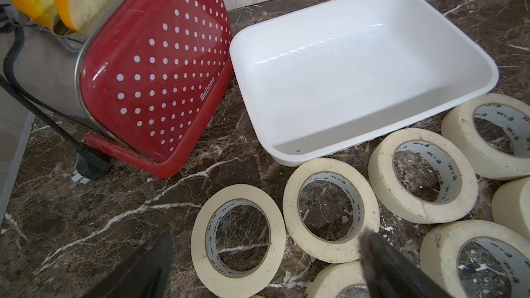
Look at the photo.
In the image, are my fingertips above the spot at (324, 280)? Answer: yes
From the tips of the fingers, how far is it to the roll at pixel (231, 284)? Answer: 0.168m
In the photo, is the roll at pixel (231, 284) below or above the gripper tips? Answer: below
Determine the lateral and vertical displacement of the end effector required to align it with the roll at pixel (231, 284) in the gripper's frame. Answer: 0.038m to the left, then 0.152m down
